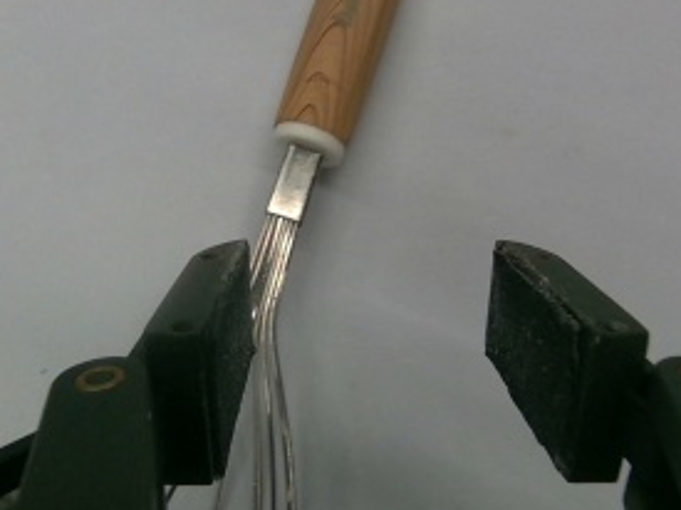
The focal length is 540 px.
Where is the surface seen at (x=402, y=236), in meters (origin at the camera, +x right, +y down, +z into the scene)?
(0.018, -0.005, 0.154)

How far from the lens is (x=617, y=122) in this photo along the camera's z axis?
157mm

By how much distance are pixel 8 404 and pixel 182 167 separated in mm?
84

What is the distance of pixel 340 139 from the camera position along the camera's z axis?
144mm

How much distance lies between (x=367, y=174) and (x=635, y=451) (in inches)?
4.15

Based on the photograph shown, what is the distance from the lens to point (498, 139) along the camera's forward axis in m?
0.158

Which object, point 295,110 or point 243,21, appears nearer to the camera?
point 295,110

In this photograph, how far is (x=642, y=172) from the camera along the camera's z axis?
0.154 metres

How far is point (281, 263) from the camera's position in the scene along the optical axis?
0.486ft

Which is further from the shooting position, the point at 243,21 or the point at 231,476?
the point at 243,21

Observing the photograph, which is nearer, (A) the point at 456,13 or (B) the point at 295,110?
(B) the point at 295,110

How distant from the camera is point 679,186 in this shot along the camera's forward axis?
0.502 feet

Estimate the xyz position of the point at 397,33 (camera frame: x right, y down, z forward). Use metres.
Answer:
(0.018, -0.068, 0.166)

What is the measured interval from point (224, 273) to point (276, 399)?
0.222 feet

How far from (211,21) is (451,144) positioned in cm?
8.5

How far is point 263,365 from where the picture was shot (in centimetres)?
14.6

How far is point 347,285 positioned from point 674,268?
0.299 ft

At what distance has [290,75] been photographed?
15.0 cm

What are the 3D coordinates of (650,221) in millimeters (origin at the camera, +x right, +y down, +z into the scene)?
(88, -9, 152)

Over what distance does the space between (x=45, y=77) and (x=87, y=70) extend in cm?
1.4

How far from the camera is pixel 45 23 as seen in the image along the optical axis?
0.174 meters
